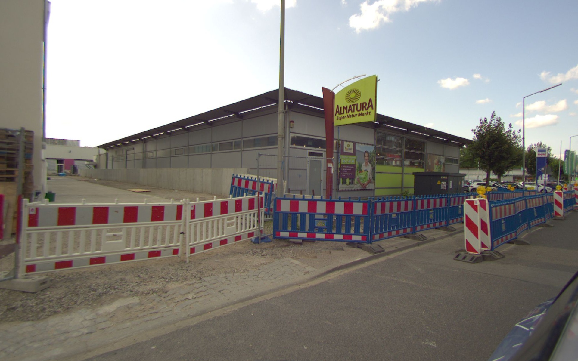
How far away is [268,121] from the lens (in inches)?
601

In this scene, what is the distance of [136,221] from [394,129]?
1923 centimetres

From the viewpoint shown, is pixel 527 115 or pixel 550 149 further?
pixel 550 149

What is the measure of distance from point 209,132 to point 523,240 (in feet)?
57.2

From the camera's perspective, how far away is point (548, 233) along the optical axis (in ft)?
28.4

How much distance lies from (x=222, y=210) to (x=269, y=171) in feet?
31.0

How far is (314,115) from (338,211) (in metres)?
9.65

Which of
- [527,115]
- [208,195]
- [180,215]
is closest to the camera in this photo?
[180,215]

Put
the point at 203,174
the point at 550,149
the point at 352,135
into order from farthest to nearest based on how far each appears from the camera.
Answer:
1. the point at 550,149
2. the point at 352,135
3. the point at 203,174

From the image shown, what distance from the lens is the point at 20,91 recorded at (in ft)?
27.7

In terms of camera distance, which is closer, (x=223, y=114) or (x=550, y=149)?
(x=223, y=114)

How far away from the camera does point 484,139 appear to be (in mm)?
24295

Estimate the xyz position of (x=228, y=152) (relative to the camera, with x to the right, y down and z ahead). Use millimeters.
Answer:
(-3480, -1446, 18328)

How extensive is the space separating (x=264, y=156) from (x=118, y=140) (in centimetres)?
2676

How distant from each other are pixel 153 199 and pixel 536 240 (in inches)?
467

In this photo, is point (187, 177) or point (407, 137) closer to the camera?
point (187, 177)

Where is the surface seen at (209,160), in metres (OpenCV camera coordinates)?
(-5.09, -1.10, 20.14)

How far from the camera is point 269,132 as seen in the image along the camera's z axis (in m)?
15.2

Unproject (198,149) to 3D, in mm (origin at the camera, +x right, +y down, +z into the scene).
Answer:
(-6273, -1930, 21722)

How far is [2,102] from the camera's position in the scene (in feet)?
26.9

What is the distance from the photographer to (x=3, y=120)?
26.9 ft

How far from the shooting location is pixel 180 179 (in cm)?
1695

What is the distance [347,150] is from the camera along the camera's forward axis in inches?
675
